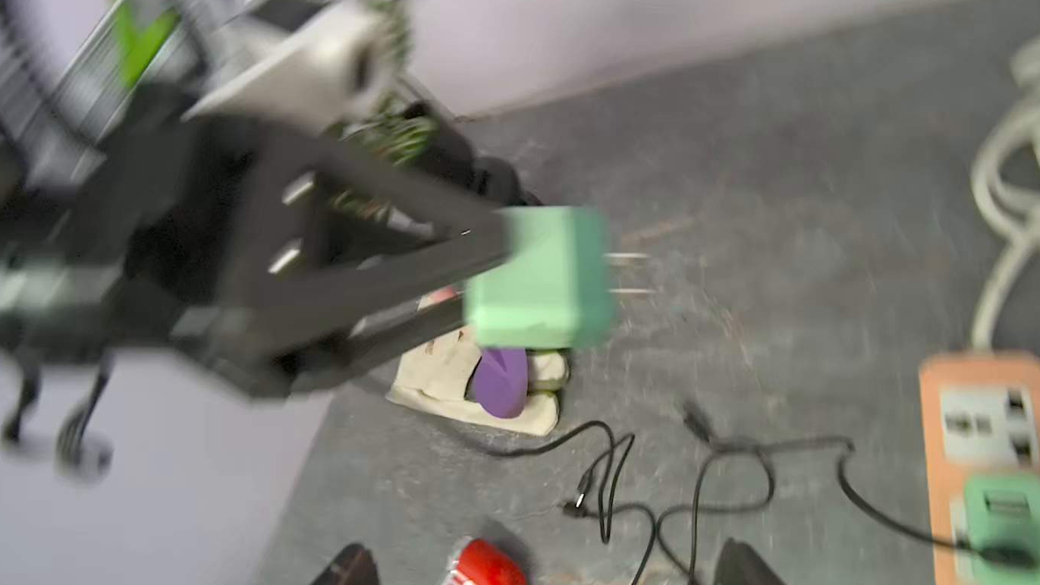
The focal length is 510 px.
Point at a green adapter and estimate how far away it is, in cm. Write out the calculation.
Location: (539, 304)
Opposite edges: (539, 207), (539, 348)
Apparent size = 348 - 207 = 141 px
Real size ≈ 4.2 cm
Distance = focal length · real size / apparent size = 510 · 4.2 / 141 = 15.2 cm
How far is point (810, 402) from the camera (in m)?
0.322
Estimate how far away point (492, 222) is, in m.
0.154
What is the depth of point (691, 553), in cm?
32.4
